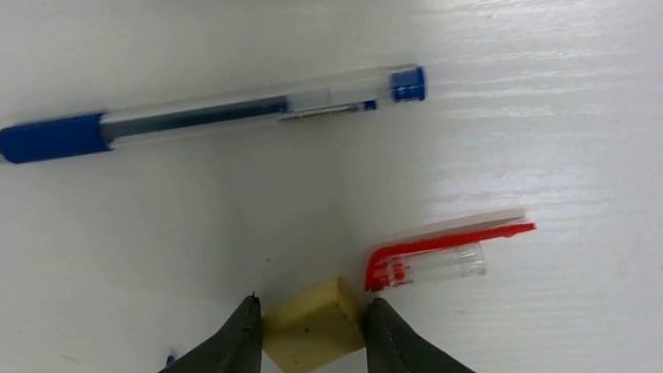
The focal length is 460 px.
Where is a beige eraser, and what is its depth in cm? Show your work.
Location: (312, 329)
Edge pixels: (297, 296), (328, 362)
Size in pixels = √((328 − 297)² + (362 − 296)²) = 73 px
True size ≈ 2.4 cm
Depth = focal length × true size ÷ size in pixels = 460 × 2.4 ÷ 73 = 15.1 cm
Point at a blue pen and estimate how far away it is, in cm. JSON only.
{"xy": [352, 93], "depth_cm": 11.6}
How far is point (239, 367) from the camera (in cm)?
9.6
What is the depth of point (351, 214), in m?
0.134
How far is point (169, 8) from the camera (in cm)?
11.0
